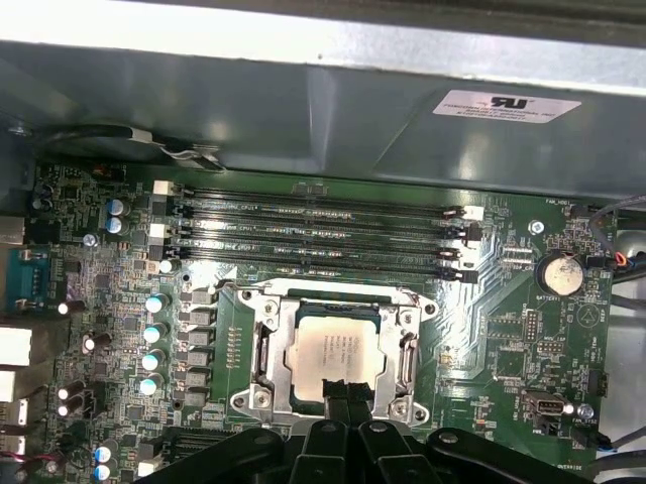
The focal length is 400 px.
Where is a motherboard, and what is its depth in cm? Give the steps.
Location: (218, 292)
Endpoints: (71, 323), (607, 329)
Size in pixels = sqrt((607 - 71)**2 + (329 - 323)**2) = 536 px
Actual size ~ 28.2 cm
Distance = focal length * actual size / size in pixels = 400 * 28.2 / 536 = 21.0 cm
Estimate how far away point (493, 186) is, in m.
0.201
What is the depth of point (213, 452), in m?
0.099
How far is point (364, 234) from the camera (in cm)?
20.6
